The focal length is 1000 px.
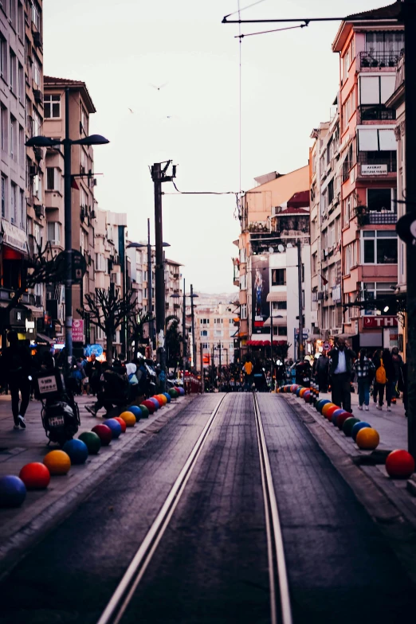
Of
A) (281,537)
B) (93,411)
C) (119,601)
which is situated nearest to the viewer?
(119,601)

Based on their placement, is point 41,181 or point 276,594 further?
point 41,181

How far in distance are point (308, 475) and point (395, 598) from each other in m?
6.88

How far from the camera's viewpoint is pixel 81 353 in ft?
164

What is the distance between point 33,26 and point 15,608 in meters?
48.9

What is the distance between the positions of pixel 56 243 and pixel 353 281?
2060 cm

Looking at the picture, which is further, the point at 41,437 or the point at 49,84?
the point at 49,84

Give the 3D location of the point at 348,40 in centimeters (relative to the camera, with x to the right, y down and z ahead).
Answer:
(925, -1784, 6562)

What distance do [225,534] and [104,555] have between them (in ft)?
4.50

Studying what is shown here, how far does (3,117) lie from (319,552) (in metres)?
36.3

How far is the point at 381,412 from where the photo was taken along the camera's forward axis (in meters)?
27.0

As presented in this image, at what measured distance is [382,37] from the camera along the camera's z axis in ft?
206

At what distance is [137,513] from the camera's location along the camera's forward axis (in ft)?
34.6

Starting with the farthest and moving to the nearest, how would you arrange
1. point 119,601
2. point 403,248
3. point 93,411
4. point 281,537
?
point 403,248 > point 93,411 > point 281,537 > point 119,601

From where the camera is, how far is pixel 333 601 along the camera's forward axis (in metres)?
6.71

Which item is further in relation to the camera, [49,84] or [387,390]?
[49,84]

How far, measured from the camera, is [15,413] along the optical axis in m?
20.7

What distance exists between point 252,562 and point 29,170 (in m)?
43.4

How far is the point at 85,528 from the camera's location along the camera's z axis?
381 inches

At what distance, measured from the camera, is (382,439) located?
1847 centimetres

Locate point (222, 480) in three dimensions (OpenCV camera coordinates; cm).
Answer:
(19, 223, 1319)

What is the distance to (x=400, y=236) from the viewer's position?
1162 cm

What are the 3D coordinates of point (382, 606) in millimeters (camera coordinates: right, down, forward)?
(1154, 1948, 6586)
